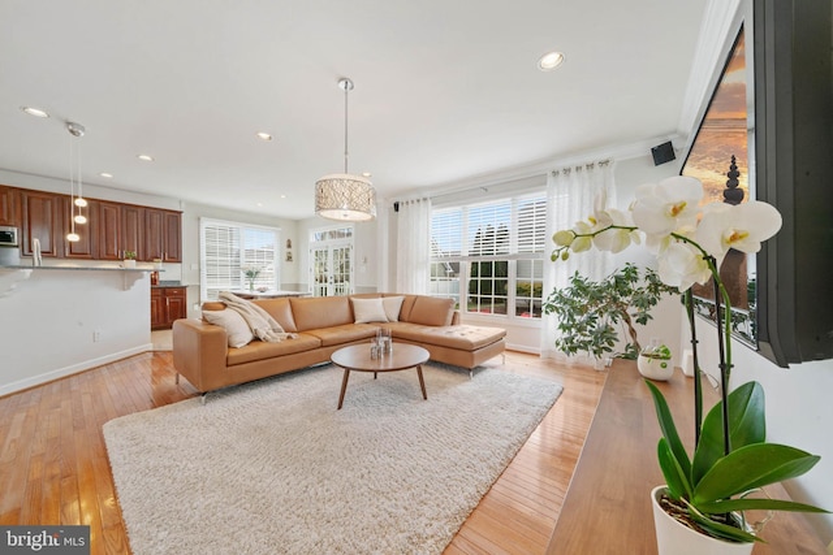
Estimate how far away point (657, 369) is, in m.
1.528
